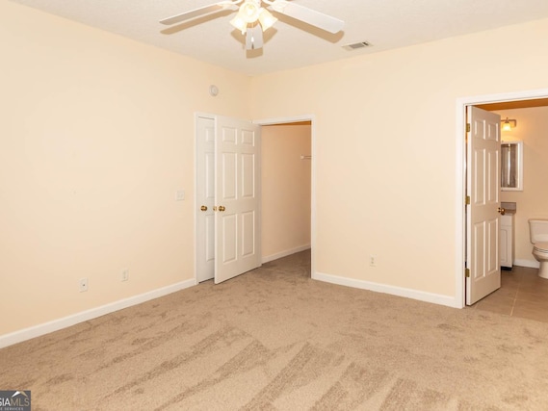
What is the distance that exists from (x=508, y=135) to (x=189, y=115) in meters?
4.61

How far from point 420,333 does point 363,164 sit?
78.2 inches

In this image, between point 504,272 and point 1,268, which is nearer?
point 1,268

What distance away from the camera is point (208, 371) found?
2.58 metres

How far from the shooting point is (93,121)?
11.6 ft

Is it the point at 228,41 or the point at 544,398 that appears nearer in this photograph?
the point at 544,398

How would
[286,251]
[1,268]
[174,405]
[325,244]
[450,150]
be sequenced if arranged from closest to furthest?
[174,405]
[1,268]
[450,150]
[325,244]
[286,251]

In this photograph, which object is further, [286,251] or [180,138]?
[286,251]

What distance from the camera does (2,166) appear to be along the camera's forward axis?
9.64 feet

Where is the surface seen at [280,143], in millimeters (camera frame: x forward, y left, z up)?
(5937, -108, 978)

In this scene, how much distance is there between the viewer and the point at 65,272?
3.37m

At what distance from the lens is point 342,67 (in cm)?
443

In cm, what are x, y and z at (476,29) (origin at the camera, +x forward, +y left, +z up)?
(348, -189, 165)

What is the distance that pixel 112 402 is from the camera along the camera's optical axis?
2241mm

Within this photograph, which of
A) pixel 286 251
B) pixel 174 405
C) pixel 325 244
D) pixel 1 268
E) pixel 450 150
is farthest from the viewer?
pixel 286 251

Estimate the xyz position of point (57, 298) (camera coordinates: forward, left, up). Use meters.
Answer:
(3.32, 1.91, -0.82)

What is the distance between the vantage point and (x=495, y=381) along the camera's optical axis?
2.41 meters

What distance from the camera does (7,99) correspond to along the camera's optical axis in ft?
9.66

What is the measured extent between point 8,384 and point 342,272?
3.36 meters

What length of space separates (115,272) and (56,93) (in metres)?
1.74

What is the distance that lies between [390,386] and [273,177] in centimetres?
387

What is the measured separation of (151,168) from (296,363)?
254 centimetres

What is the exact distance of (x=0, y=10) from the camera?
2.90 metres
